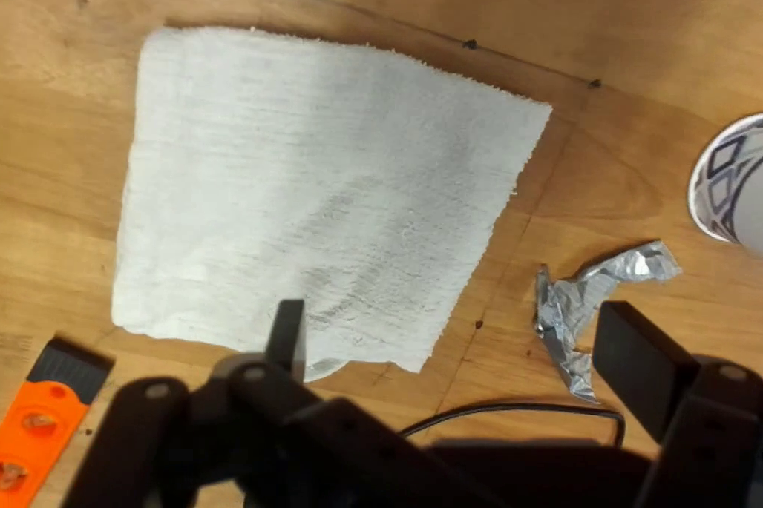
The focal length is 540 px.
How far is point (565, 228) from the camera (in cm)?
31.5
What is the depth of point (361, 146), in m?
0.28
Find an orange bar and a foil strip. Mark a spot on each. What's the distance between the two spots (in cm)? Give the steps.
Orange bar: pixel (27, 449), depth ≈ 35.1 cm
Foil strip: pixel (560, 326), depth ≈ 34.2 cm
Gap across the image ≈ 34.9 cm
Depth gap = 35.1 - 34.2 = 0.9 cm
Straight-line distance = sqrt(gap across the image^2 + depth gap^2) = sqrt(34.9^2 + 0.9^2) = 34.9 cm
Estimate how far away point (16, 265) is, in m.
0.31
